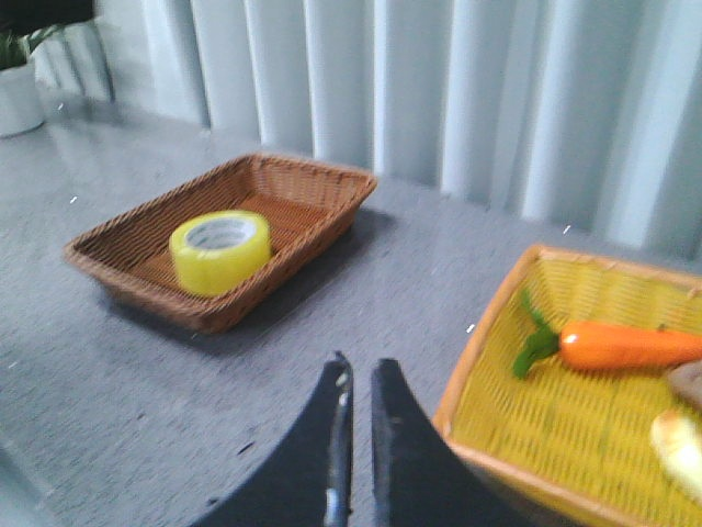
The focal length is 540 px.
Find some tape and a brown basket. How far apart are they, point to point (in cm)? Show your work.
Tape: at (235, 249), depth ~ 58.6 cm
Brown basket: at (308, 200), depth ~ 78.4 cm
Offset in the image plane ~ 9.6 cm
Depth offset = 78.4 - 58.6 = 19.8 cm
Distance = sqrt(offset in the image plane**2 + depth offset**2) = sqrt(9.6**2 + 19.8**2) = 22.0 cm
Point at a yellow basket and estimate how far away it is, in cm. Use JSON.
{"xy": [562, 434], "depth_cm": 43.1}
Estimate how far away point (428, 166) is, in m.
0.875
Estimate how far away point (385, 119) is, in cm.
84.8
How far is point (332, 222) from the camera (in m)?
0.636
